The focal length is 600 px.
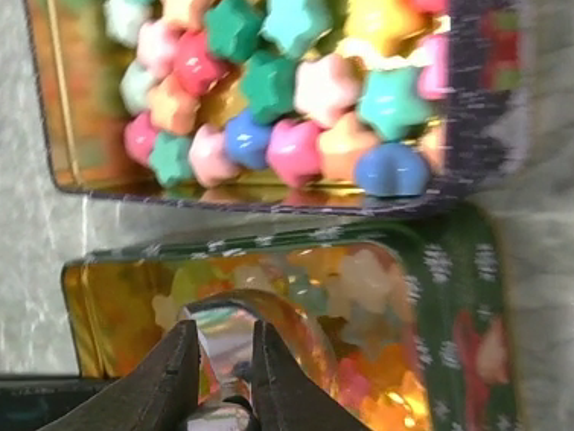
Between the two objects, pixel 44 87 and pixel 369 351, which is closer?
pixel 369 351

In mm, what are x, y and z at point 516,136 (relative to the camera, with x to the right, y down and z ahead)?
(61, -21, 167)

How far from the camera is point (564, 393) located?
18.1cm

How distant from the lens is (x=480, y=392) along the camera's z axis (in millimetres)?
167

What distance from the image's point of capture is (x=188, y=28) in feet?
0.759

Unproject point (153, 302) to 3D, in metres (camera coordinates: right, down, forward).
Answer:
(-0.064, 0.041, 0.279)

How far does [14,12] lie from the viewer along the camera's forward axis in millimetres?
339

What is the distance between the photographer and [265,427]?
3.30 inches

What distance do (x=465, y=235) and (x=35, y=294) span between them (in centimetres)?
30.9

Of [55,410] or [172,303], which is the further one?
[172,303]

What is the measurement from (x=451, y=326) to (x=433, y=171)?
0.045m

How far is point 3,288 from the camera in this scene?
16.35 inches

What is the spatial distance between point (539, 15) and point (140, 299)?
0.194 meters

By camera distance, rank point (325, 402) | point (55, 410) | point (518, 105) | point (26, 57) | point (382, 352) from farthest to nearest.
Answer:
1. point (26, 57)
2. point (55, 410)
3. point (382, 352)
4. point (518, 105)
5. point (325, 402)

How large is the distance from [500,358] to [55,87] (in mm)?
193

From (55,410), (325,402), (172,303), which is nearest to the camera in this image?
(325,402)

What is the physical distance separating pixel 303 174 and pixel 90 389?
5.12 inches

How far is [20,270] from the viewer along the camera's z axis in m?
0.393

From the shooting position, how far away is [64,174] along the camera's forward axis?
24.3 centimetres

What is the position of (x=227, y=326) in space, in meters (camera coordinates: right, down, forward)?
(-0.017, 0.031, 0.166)

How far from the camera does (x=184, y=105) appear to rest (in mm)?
238

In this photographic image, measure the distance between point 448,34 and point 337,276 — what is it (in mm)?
101

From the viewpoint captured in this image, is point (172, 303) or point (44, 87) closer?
point (44, 87)
